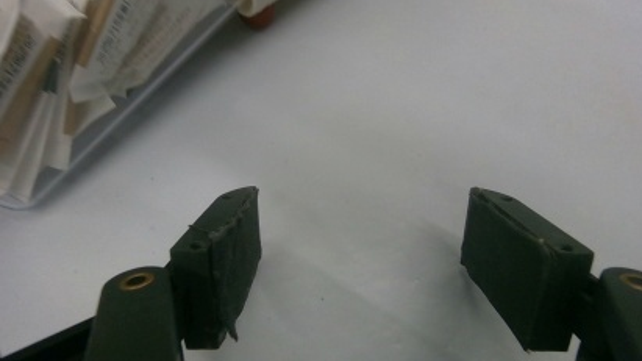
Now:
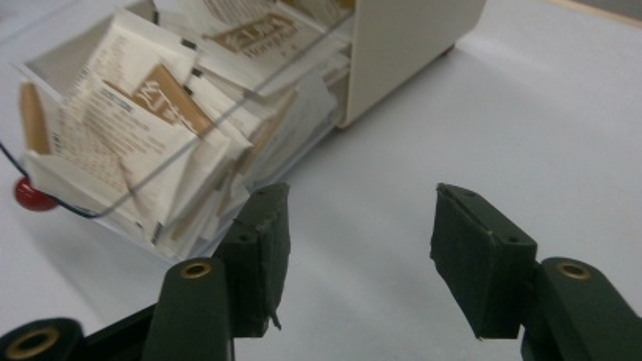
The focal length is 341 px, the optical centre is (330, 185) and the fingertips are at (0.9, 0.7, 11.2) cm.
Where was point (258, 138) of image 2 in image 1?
[96, 6]
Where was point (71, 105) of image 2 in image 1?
out of view
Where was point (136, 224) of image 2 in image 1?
out of view
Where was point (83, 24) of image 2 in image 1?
out of view
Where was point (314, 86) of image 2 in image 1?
out of view
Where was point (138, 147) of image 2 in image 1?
out of view
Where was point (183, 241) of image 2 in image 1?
[15, 171]
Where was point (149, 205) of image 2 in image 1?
out of view
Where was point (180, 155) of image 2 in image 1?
out of view
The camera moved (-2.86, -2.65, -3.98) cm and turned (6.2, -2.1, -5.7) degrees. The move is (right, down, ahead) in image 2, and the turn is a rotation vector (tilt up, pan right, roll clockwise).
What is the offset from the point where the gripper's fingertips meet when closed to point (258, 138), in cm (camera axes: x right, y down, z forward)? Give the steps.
Same point in image 1: (96, 6)
Lens distortion: small
With the camera's turn undone = (96, 6) rotated by (-6.2, 2.1, 5.7) degrees = (141, 34)
Parallax in x = 141 - 258 = -117 px
Pixels from centre = 141 - 330 = -189 px
Depth = (focal length · move right - pixels from centre · move ahead) / parallax = (341 · (-2.86) - (-189) · (-3.98)) / (-117) = (-975.26 - 752.22) / (-117) = -1727.48 / (-117) = 14.8 cm
Right of the camera = (x - centre x) · depth / focal length = (258 - 330) · 14.8 / 341 = -3.1 cm
Down from the camera = (y - centre y) · depth / focal length = (138 - 185) · 14.8 / 341 = -2.0 cm
Offset = (right, down, depth) - fingertips = (-3.1, -2.0, 14.8) - (0.9, 0.7, 11.2) = (-4.0, -2.7, 3.6) cm
If I closed now, would that point be between the fingertips? no
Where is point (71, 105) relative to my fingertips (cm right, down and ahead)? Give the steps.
Same point in image 1: out of view, so can't triangulate
Depth by eye ≈ 15.1 cm
Right of the camera = (x - centre x) · depth / focal length = (71 - 330) · 15.1 / 341 = -11.5 cm
Down from the camera = (y - centre y) · depth / focal length = (105 - 185) · 15.1 / 341 = -3.5 cm
Offset = (right, down, depth) - fingertips = (-11.5, -3.5, 15.1) - (0.9, 0.7, 11.2) = (-12.4, -4.2, 3.9) cm
If I closed now, would that point be between the fingertips? no
